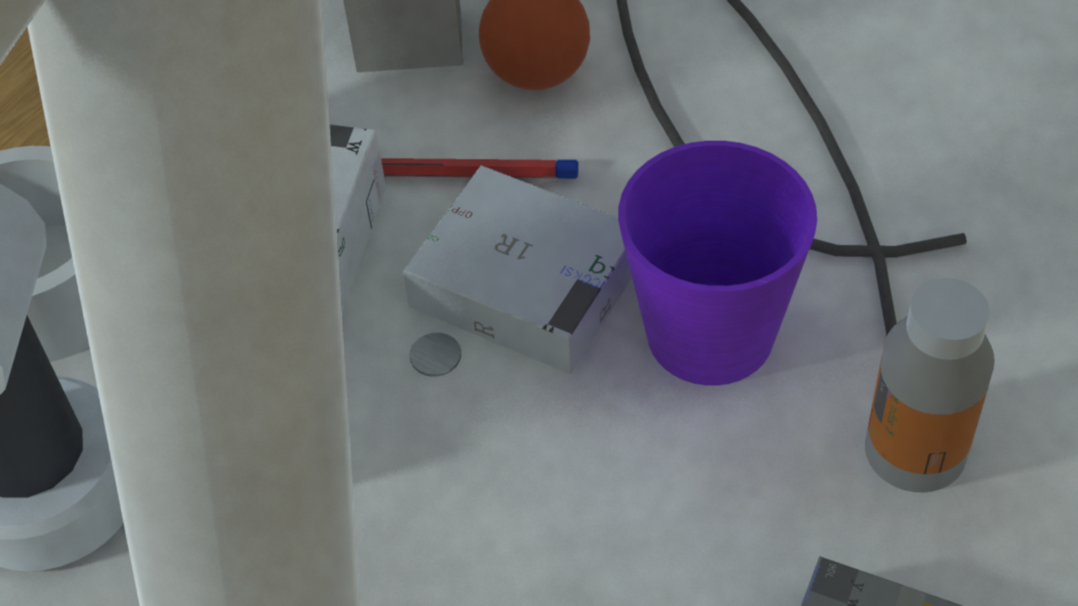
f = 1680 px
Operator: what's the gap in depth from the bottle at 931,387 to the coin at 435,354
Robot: approximately 0.111 m
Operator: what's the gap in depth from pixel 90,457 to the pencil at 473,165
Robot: approximately 0.124 m
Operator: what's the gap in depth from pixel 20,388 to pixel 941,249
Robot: approximately 0.147 m
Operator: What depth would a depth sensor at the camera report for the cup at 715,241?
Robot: approximately 0.765 m
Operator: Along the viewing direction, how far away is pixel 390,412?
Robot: approximately 0.752 m
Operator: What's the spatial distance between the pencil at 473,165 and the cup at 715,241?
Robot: approximately 0.135 m
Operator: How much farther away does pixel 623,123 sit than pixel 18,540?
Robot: approximately 0.165 m
